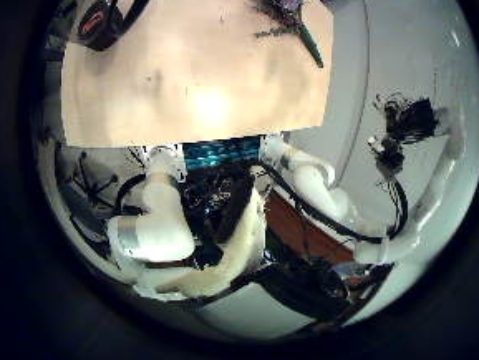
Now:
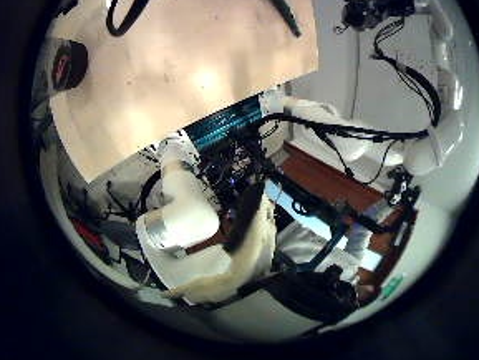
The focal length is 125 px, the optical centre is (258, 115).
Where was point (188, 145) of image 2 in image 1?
[179, 161]
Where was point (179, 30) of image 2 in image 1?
[213, 52]
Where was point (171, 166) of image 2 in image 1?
[158, 177]
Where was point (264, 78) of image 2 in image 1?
[271, 122]
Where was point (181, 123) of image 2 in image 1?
[181, 138]
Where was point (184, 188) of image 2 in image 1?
[165, 203]
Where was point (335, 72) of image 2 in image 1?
[335, 130]
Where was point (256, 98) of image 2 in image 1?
[257, 138]
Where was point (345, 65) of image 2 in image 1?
[346, 126]
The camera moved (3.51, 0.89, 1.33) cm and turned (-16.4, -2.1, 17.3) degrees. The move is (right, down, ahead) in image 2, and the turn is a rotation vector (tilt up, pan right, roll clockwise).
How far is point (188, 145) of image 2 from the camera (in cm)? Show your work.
In image 1: (179, 161)
Lens distortion: too large to triangulate
Depth by eye ≈ 40.4 cm
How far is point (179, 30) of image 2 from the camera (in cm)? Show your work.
In image 1: (213, 52)
Lens distortion: too large to triangulate
Depth by eye ≈ 26.2 cm
